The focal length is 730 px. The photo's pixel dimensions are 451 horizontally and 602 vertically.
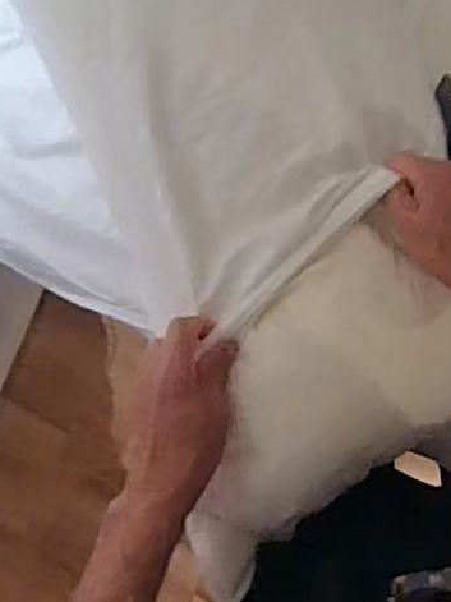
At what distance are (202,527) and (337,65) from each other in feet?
1.27

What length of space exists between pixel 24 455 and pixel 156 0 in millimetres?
1217

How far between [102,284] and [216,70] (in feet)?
1.18

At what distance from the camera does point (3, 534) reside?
1.63m

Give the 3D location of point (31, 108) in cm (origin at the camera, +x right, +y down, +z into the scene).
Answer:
(-23.4, -23.6, 89.0)

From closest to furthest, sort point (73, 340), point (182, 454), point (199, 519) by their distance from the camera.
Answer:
point (182, 454), point (199, 519), point (73, 340)

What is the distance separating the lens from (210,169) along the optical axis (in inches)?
23.32

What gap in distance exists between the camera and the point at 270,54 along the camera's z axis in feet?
1.92

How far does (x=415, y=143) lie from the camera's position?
24.17 inches

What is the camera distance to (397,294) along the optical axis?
564 mm

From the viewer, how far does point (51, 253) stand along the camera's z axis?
2.961ft

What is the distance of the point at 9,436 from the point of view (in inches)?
62.96

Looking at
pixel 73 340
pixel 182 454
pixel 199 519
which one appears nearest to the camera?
pixel 182 454

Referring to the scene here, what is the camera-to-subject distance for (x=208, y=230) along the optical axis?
1.947 feet

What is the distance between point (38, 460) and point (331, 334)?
1190 mm

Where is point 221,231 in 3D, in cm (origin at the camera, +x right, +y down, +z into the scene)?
(-0.2, -5.7, 59.3)

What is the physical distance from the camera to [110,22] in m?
0.59

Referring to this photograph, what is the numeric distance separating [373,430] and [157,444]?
6.50 inches

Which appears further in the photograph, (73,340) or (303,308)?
(73,340)

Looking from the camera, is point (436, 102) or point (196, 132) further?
point (436, 102)

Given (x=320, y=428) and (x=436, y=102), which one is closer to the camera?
(x=320, y=428)

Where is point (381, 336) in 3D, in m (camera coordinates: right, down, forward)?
(0.121, 0.027, 0.562)

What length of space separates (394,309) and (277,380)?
0.343 feet
